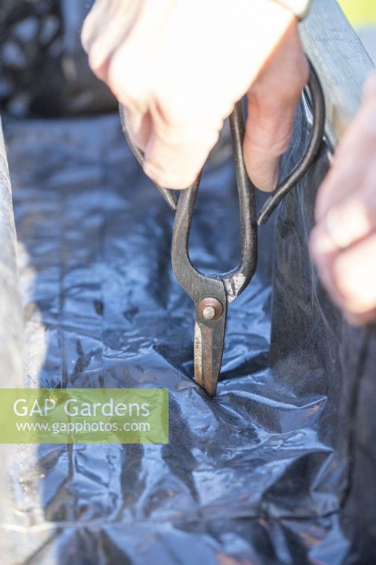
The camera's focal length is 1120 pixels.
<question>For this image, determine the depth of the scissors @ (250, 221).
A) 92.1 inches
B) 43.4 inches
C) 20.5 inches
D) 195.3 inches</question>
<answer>C</answer>
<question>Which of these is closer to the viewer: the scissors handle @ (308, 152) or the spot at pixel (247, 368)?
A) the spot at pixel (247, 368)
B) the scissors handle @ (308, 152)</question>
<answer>B</answer>
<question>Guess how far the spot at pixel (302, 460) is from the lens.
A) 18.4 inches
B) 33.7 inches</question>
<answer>A</answer>
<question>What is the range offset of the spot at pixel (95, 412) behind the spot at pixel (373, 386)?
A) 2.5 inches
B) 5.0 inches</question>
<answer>B</answer>
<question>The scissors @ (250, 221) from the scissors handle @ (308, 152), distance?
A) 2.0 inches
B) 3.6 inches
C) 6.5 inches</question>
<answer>A</answer>
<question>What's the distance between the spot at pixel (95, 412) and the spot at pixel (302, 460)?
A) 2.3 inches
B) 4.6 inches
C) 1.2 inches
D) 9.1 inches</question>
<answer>B</answer>
